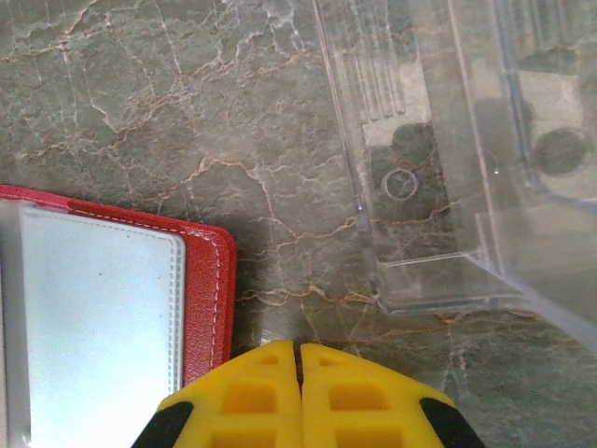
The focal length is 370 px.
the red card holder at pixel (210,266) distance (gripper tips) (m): 0.03
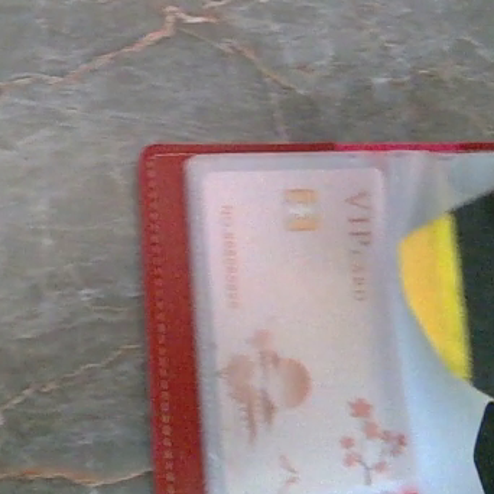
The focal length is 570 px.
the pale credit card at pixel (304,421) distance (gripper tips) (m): 0.06
